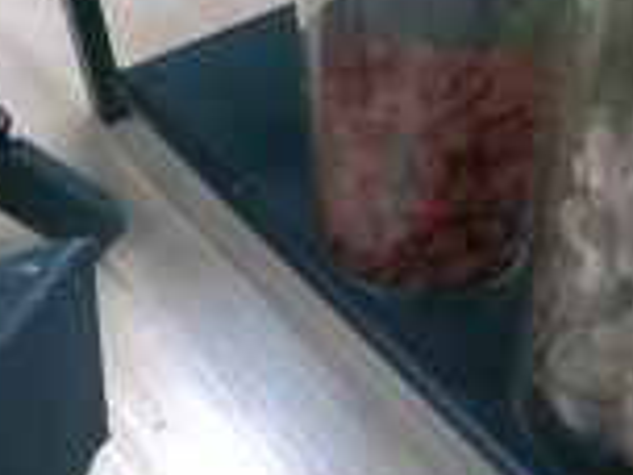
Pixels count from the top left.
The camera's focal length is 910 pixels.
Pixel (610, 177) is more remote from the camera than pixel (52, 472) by 6.6 centimeters.
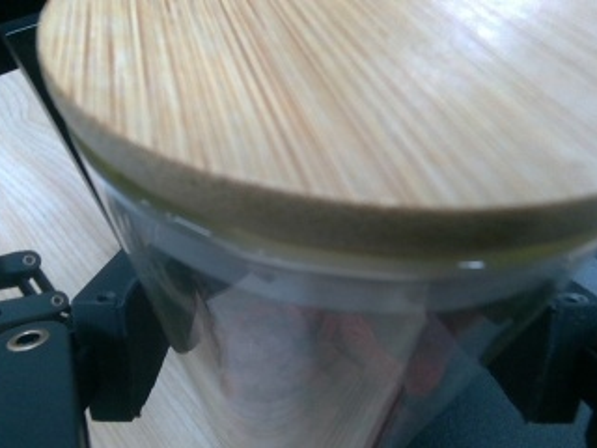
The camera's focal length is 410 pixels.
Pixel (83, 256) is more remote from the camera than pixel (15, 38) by 10.5 centimeters.
